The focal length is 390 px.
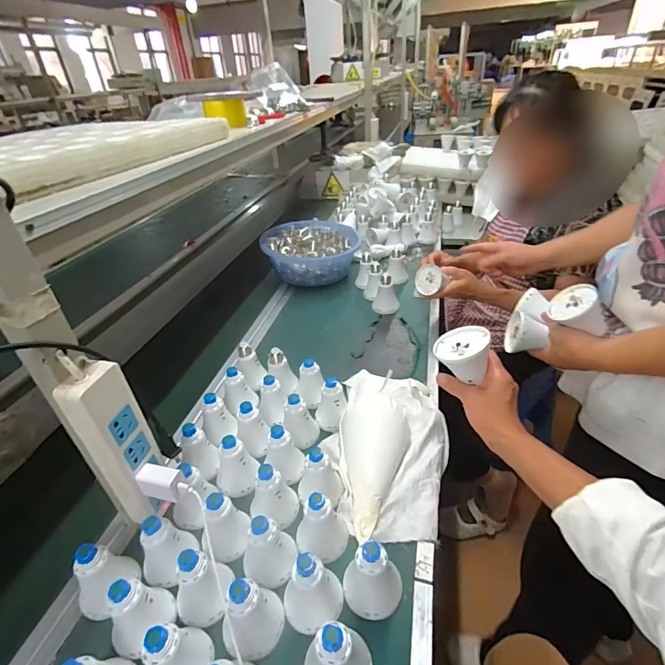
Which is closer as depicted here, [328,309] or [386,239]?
[328,309]

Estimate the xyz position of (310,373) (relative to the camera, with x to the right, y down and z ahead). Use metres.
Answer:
(-0.038, 0.070, 0.671)

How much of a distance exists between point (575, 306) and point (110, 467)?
24.48 inches

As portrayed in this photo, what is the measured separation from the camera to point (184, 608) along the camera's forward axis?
43.7 cm

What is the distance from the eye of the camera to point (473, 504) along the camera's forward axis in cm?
122.6

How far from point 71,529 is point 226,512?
23.9 cm

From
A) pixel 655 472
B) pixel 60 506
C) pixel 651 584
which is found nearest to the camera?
pixel 651 584

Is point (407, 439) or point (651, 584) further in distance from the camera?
point (407, 439)

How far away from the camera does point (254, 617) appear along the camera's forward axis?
416 millimetres

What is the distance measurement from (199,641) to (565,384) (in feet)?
2.029

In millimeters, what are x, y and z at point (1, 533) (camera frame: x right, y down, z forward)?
(-495, 301, 587)

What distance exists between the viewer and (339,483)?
1.777 feet

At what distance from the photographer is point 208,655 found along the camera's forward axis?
398 millimetres

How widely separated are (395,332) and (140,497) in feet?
1.883

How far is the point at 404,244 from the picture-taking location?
3.983 ft

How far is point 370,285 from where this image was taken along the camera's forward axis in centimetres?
99.1

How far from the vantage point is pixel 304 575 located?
0.394m

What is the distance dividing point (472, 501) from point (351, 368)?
0.770 metres

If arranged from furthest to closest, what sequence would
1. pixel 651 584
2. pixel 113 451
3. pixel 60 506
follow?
1. pixel 60 506
2. pixel 113 451
3. pixel 651 584

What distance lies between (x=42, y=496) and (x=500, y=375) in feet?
2.370

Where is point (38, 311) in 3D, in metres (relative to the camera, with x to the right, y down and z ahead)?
(-0.266, -0.019, 0.354)

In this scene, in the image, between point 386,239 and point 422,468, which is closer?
point 422,468

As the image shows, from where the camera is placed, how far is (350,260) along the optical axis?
108.0cm
